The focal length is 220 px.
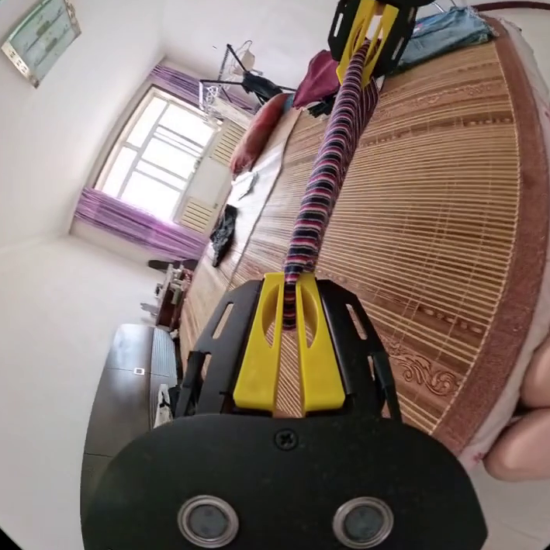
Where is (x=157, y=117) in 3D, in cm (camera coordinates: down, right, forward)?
(-344.1, -264.1, 370.3)

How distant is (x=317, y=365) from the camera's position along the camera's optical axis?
0.243 feet

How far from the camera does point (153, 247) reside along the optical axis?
14.185 feet

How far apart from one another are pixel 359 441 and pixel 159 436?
5.3 centimetres

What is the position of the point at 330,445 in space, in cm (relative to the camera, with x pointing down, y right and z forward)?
(4.3, 1.3, 4.4)

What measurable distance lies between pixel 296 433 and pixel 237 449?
1.6 centimetres

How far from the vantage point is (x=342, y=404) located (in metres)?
0.062

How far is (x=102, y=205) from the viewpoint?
3662mm

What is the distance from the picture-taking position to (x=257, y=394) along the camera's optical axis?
0.215 ft

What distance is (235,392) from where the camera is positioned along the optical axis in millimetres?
66

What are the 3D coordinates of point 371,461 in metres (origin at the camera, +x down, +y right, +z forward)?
(0.047, 0.024, 0.039)

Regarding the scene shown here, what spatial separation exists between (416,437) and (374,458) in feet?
0.046

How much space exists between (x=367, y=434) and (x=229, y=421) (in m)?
0.037

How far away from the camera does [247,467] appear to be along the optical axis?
4.0 cm

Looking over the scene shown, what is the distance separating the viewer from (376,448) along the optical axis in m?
0.042

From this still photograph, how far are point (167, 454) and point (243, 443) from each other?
2.1 cm

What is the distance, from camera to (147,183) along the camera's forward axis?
416.2 cm

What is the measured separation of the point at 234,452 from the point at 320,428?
23mm
